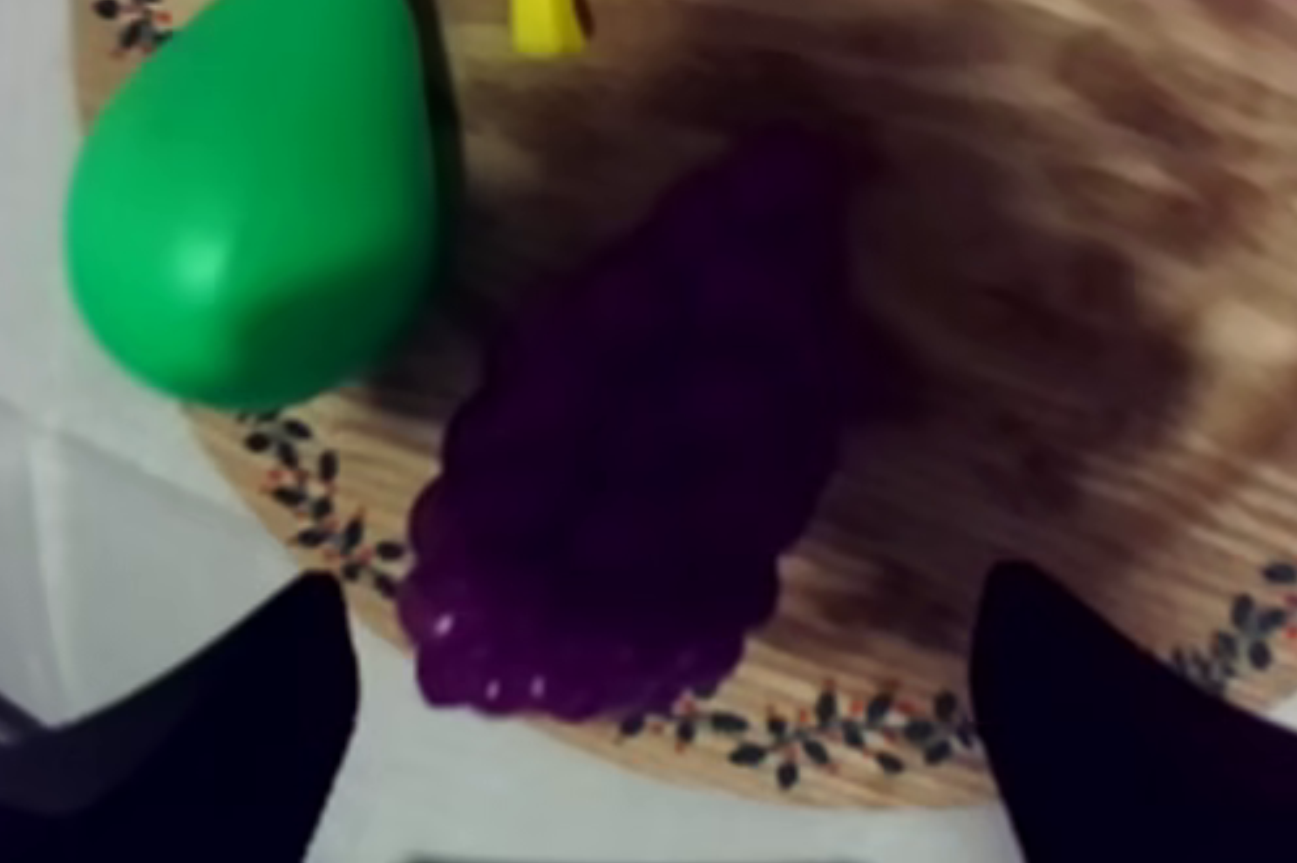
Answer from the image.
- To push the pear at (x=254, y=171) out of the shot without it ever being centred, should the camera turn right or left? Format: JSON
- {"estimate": "right"}
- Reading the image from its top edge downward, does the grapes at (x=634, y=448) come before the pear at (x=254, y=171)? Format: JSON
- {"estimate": "no"}
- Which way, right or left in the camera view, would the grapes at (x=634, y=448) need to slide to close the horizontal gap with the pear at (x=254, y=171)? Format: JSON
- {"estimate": "left"}
